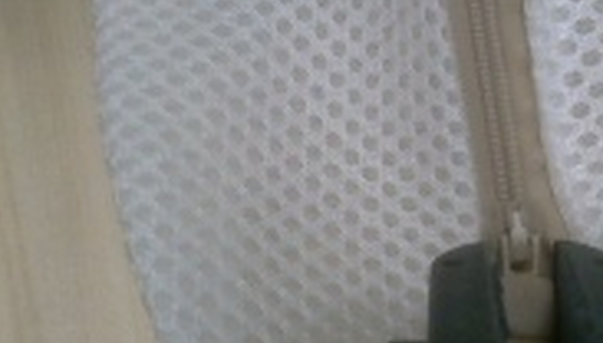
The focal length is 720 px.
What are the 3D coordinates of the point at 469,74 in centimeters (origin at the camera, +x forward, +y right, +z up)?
(12.1, 2.9, 1.7)

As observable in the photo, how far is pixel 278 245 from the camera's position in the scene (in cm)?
12.5

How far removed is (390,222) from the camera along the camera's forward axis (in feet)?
0.398

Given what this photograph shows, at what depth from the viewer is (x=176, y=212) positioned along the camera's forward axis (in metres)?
0.133

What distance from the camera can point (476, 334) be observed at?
0.072 m

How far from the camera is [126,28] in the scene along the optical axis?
0.477 ft

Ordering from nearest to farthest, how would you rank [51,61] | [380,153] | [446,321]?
[446,321] → [380,153] → [51,61]

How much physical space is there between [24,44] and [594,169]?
0.375 ft

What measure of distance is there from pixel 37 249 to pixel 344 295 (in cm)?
6.1

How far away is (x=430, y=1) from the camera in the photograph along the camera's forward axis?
0.420 feet

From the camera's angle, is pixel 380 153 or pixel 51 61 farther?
pixel 51 61

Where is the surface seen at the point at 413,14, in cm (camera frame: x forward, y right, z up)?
(12.9, 2.0, 2.8)

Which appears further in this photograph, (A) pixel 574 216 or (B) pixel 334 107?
(B) pixel 334 107

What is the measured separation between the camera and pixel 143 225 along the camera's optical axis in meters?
0.134

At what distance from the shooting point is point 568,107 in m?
0.116

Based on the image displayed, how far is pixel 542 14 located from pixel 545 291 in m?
0.054

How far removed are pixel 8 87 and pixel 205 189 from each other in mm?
51

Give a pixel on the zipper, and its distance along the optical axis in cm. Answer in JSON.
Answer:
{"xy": [486, 57], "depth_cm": 12.0}
